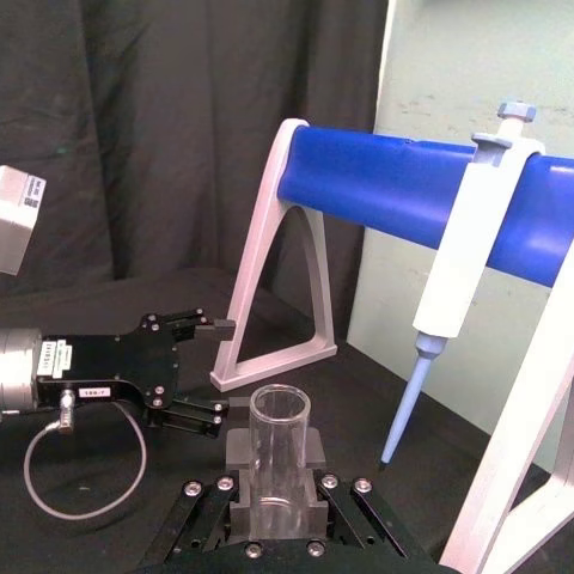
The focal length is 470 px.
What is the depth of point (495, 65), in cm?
67.4
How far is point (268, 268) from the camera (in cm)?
95.0
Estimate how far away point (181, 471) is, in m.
0.40
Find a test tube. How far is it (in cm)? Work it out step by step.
Location: (280, 407)
Edges: (252, 461), (305, 462)
Span in pixels = √((305 − 252)² + (462 − 461)²) = 53 px
Physical span ≈ 1.6 cm
Distance from the camera = focal length × physical span / span in pixels = 470 × 1.6 / 53 = 14.2 cm
